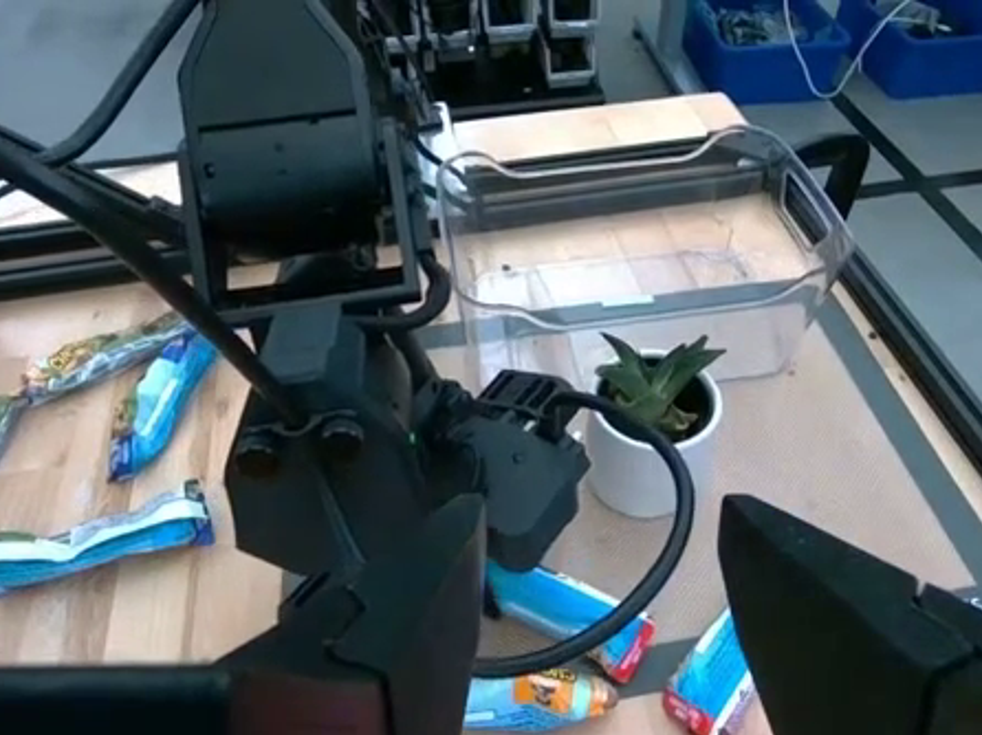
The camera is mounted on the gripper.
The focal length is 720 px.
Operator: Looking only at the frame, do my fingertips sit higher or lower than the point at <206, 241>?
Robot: lower
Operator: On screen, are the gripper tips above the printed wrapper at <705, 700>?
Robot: yes
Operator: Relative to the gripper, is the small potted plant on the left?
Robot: no
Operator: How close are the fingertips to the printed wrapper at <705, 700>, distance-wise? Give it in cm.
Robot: 28.5 cm
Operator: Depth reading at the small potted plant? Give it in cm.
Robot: 40.0 cm
